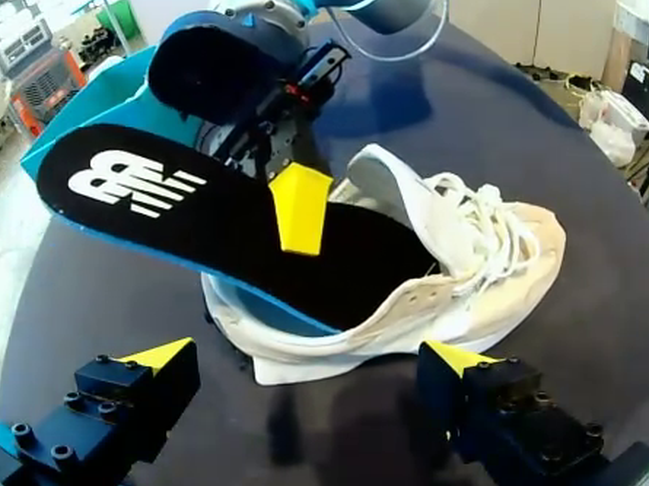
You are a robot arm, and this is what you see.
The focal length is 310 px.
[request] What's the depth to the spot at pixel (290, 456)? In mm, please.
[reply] 194
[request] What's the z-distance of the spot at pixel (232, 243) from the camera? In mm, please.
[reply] 125
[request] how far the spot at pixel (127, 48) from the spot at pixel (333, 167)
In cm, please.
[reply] 162.0
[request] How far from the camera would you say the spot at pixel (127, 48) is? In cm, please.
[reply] 115.7
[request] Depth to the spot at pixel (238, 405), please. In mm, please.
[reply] 222
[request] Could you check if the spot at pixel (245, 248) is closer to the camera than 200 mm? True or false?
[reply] True
